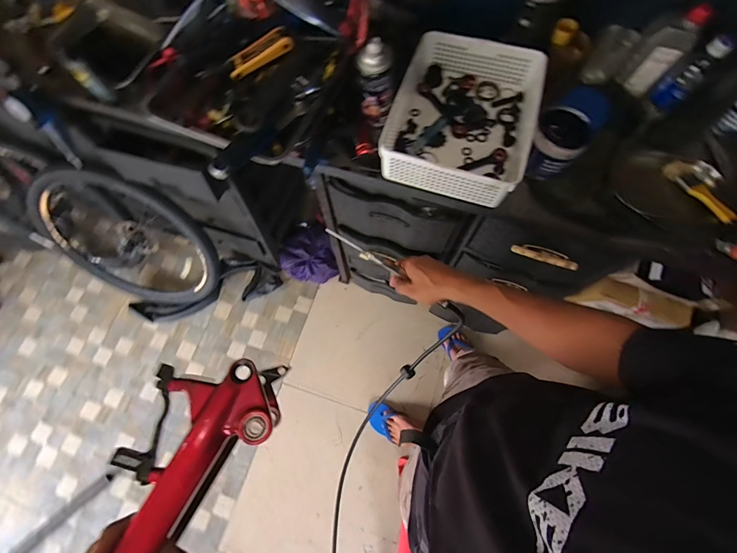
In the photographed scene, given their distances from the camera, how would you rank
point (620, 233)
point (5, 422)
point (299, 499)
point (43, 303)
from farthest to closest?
1. point (43, 303)
2. point (5, 422)
3. point (299, 499)
4. point (620, 233)

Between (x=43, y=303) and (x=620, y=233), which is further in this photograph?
(x=43, y=303)

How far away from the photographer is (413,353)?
1.435 m

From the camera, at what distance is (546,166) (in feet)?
2.098

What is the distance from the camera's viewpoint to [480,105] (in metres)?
0.714

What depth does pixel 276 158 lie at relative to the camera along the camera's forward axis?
2.075ft

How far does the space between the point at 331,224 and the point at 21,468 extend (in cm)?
156.3

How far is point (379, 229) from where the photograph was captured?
872mm

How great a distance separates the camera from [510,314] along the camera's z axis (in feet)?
1.548

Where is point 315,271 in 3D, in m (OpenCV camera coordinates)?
(-0.220, -0.021, 1.427)

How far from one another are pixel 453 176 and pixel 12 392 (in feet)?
6.367

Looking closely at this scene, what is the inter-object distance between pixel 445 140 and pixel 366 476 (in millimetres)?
1205

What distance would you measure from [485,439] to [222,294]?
141.3cm

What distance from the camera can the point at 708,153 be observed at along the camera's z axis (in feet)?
2.335

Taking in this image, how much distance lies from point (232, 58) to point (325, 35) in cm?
20.3

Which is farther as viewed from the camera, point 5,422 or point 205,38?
point 5,422

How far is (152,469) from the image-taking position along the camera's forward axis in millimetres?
296

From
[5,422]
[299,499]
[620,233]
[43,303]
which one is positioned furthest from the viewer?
[43,303]

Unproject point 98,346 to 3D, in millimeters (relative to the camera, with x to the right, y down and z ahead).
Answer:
(-1164, 303, 1476)

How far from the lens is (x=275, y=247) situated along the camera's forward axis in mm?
1377

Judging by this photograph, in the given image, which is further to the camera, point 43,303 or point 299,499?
point 43,303

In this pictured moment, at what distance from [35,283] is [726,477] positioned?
2.262m

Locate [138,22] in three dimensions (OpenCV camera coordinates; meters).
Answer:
(-0.553, -0.611, 0.825)
